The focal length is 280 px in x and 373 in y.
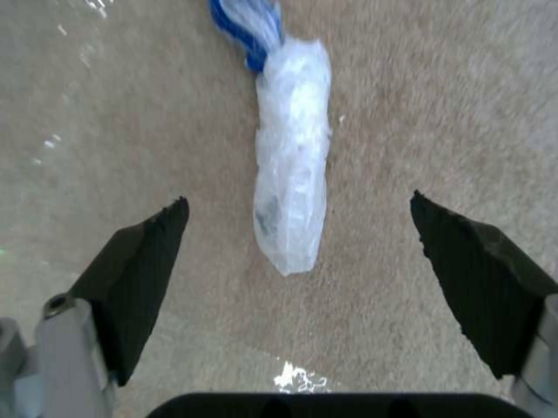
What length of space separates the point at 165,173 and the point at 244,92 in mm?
80

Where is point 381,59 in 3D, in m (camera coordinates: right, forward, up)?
(0.093, 0.260, 0.102)

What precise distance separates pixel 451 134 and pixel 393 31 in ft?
0.297

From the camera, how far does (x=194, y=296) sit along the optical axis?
20.0cm

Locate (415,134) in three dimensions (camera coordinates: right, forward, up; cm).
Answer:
(12.3, 25.7, 5.0)

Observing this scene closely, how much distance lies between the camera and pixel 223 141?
0.740 feet

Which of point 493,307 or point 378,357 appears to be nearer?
point 493,307

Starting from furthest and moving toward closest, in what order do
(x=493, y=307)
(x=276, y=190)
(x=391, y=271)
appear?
(x=391, y=271) > (x=276, y=190) > (x=493, y=307)

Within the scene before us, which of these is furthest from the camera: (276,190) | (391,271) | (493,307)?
(391,271)

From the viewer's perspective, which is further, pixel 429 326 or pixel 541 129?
pixel 541 129

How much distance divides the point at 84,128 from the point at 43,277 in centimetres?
8.1

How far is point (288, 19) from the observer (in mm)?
249

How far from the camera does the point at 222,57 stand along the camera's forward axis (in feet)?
0.769

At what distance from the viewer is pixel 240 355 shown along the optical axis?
0.200 m

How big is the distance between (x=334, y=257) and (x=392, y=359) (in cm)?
7.2

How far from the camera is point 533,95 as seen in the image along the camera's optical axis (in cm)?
27.5

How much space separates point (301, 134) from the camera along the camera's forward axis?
0.192 metres

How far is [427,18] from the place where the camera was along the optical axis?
0.889ft

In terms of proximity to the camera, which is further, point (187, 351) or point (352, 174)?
point (352, 174)

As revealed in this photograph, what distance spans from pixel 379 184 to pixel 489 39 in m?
0.165

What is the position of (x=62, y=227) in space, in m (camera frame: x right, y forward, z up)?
(-0.147, 0.191, -0.011)

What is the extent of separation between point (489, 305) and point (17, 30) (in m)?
0.295

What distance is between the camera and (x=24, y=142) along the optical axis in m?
0.193
